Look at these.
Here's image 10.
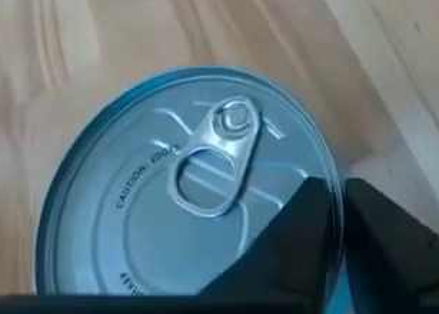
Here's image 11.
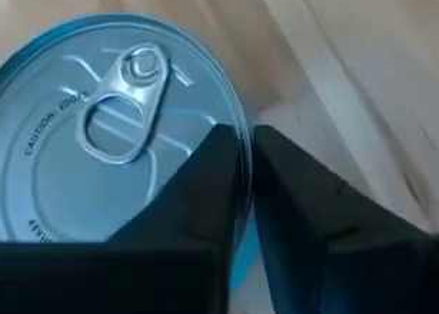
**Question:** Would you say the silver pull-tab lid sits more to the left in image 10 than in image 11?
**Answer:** no

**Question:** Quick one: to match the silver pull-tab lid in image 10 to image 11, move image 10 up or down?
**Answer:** up

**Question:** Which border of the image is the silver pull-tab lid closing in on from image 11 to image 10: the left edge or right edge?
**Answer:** right edge

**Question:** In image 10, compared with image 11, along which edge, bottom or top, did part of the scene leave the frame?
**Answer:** bottom

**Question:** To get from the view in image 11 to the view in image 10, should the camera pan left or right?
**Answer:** left

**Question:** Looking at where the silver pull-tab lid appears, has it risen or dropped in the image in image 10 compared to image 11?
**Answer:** dropped

